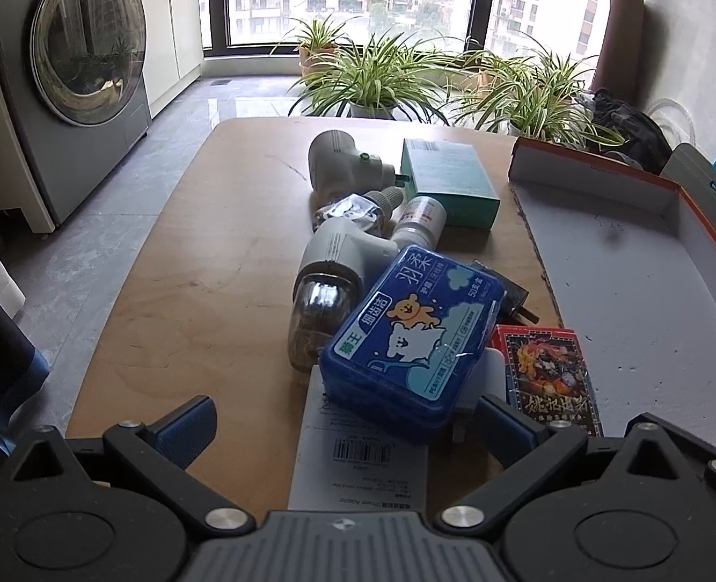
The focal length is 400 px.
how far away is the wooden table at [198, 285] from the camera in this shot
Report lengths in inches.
About 10.3 in.
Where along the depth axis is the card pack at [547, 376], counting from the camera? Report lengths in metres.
Somewhere near 0.207 m.
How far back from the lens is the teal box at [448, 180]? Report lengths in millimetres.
The camera is 316 mm from the teal box at [448, 180].
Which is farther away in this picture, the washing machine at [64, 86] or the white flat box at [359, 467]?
The washing machine is deeper.
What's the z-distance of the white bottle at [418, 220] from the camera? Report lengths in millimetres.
Depth: 273 mm.
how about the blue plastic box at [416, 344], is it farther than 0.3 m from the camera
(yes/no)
No.
